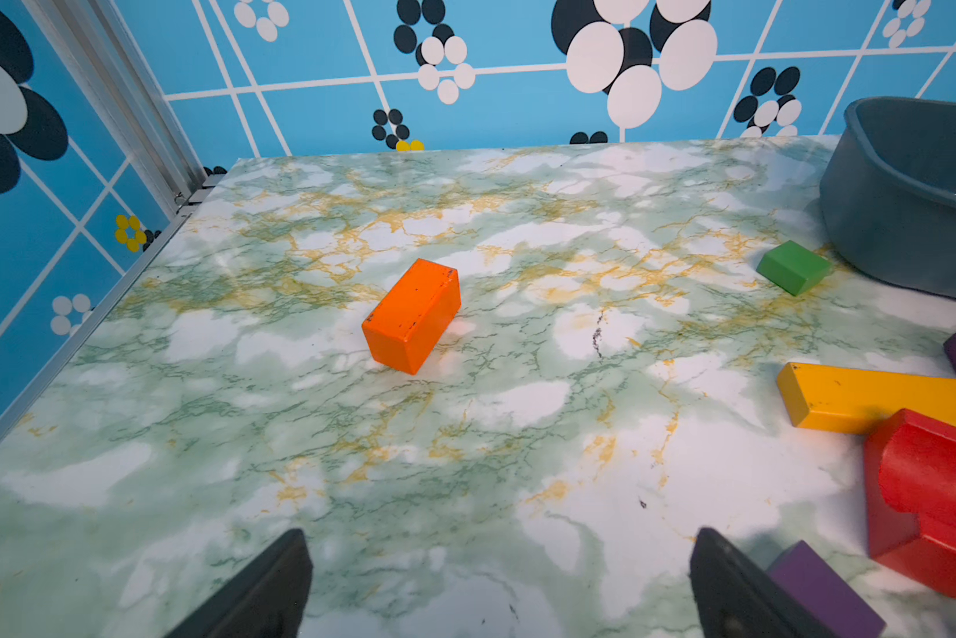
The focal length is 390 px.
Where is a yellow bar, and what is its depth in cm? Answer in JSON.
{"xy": [843, 401], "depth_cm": 19.3}
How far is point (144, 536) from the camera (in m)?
0.171
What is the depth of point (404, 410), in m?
0.209
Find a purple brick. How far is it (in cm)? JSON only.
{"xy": [801, 573], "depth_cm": 14.5}
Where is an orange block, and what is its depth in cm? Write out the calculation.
Location: (405, 325)
Endpoints: (380, 362), (444, 266)
Size in the image = √((444 - 380)² + (362 - 266)²) = 115 px
Real size ≈ 6.5 cm
Distance from the camera = focal length · real size / size in the image = 390 · 6.5 / 115 = 22.0 cm
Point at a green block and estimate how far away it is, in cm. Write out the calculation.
Location: (793, 267)
Endpoints: (781, 287), (806, 249)
Size in the image = √((806 - 781)² + (287 - 249)²) = 45 px
Real size ≈ 3.1 cm
Distance from the camera = focal length · real size / size in the image = 390 · 3.1 / 45 = 26.9 cm
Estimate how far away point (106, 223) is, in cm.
33.5
